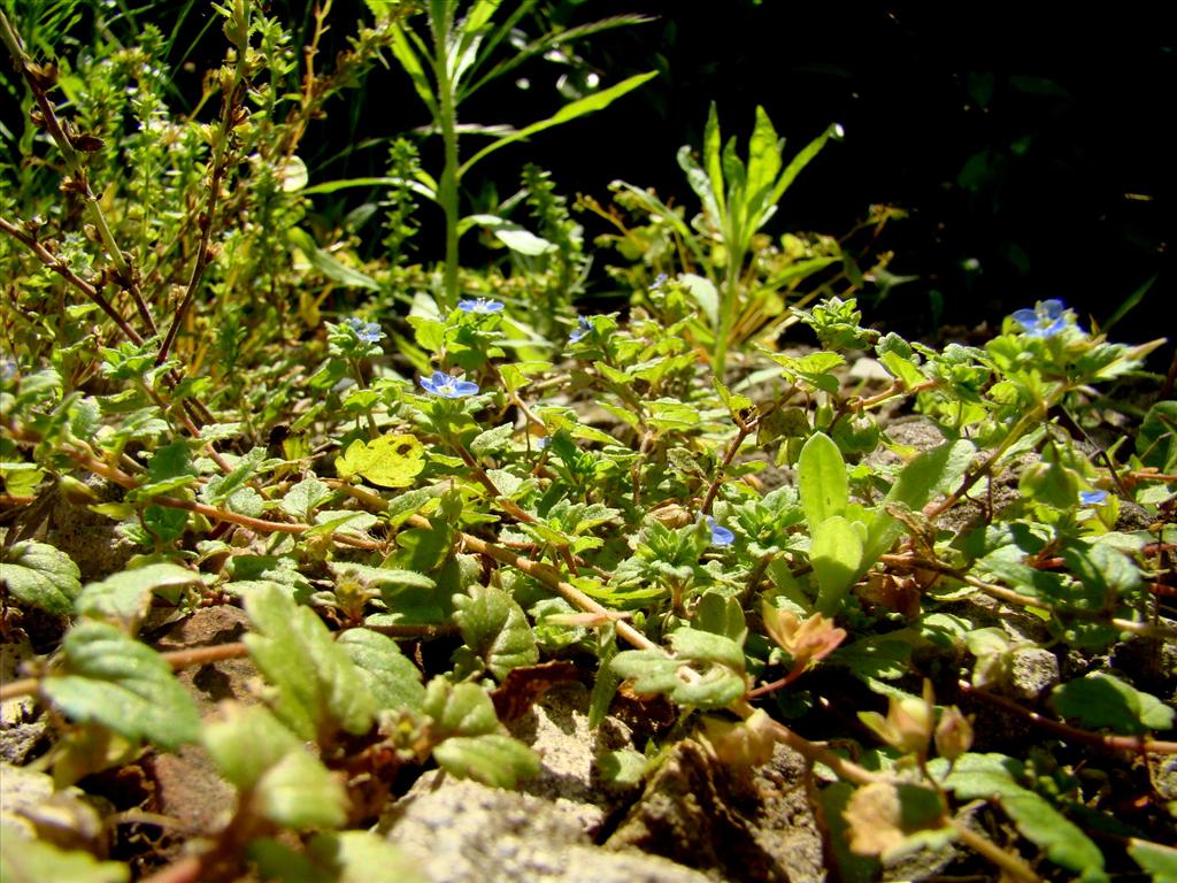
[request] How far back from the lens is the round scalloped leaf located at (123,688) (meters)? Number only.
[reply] 0.138
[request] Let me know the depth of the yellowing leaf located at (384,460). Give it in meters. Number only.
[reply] 0.194
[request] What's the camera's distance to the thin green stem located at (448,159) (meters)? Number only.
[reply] 0.296
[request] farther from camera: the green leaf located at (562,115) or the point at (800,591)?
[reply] green leaf located at (562,115)
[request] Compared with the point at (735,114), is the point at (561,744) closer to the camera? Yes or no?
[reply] Yes
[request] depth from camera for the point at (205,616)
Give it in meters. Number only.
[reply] 0.187
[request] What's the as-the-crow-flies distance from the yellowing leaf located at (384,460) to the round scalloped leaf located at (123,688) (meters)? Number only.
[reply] 0.064
